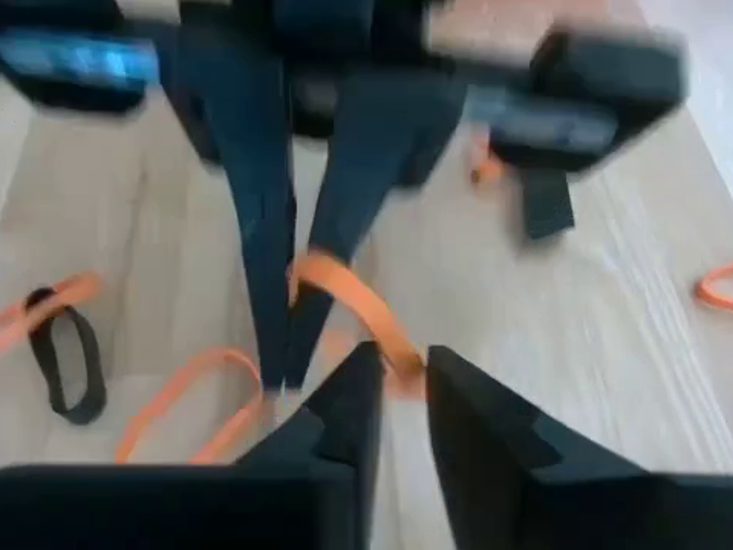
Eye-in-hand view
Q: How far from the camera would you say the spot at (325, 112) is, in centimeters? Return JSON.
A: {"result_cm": 13.8}
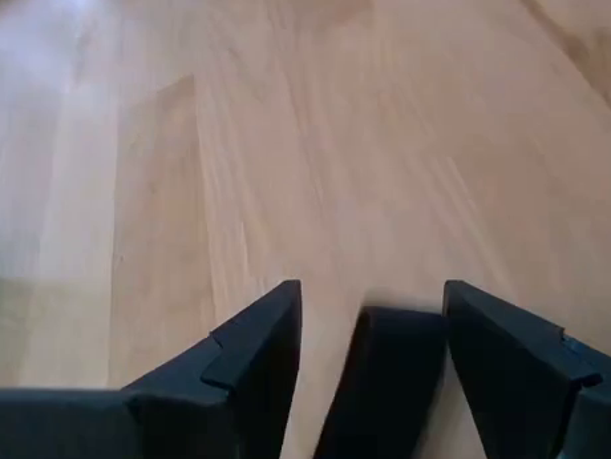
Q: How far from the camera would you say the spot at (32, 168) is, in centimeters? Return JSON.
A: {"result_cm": 25.1}
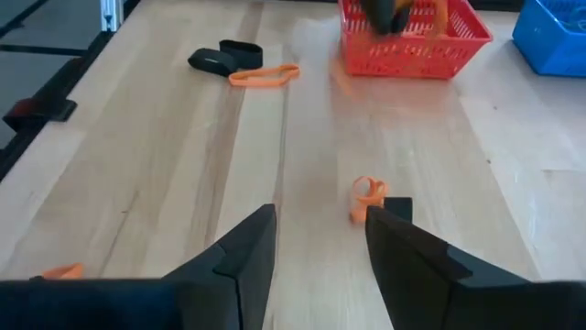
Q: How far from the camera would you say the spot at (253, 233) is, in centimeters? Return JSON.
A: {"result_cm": 7.9}
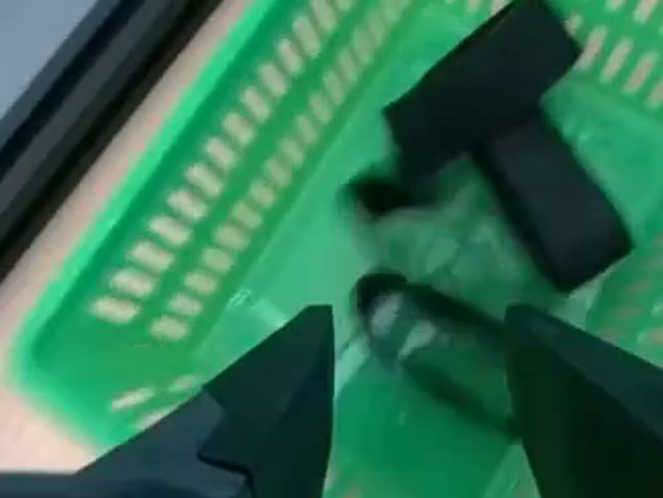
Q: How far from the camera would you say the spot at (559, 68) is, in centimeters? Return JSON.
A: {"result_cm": 15.9}
